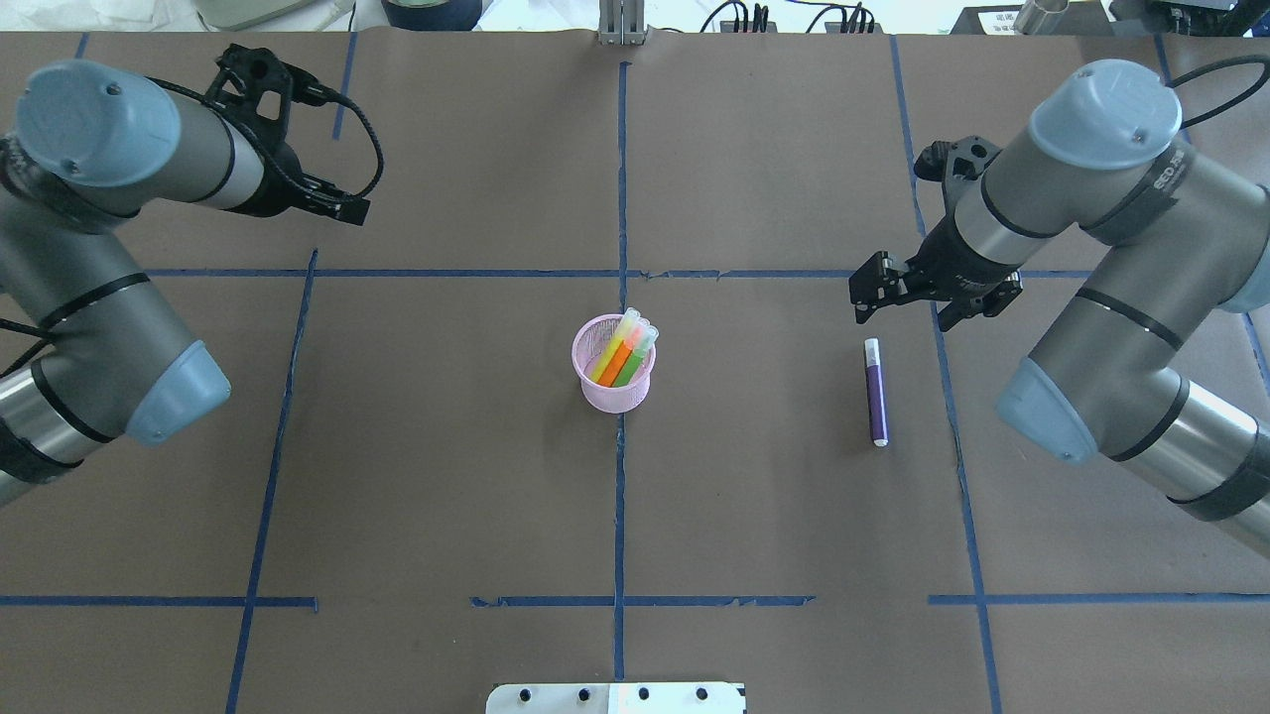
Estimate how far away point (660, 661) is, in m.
0.74
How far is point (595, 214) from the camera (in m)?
0.93
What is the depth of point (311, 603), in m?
0.76
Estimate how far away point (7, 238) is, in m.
0.46
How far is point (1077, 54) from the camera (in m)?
1.03
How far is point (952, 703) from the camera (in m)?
0.72
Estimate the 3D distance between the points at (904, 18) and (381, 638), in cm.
123.8
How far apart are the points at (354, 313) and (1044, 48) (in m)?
1.06
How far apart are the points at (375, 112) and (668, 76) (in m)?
0.42
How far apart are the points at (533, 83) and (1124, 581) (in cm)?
97.4
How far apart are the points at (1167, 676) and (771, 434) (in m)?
0.48
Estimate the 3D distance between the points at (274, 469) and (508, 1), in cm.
82.6
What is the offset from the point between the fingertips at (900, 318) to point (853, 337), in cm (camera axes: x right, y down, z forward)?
-1.1, 1.7, 12.6
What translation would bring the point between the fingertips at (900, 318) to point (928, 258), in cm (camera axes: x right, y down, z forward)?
-2.1, -4.7, -12.2
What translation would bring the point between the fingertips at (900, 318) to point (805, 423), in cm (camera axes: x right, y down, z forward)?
-8.1, 12.1, 8.8
